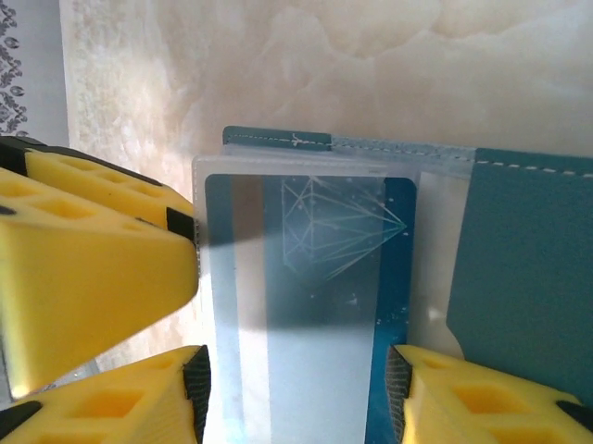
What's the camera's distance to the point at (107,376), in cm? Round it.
7 cm
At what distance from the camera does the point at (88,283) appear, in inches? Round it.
3 in
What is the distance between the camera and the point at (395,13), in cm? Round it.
9 cm
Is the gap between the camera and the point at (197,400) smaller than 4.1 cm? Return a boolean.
false
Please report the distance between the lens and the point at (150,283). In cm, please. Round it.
8 cm
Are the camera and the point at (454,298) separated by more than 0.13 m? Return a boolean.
false
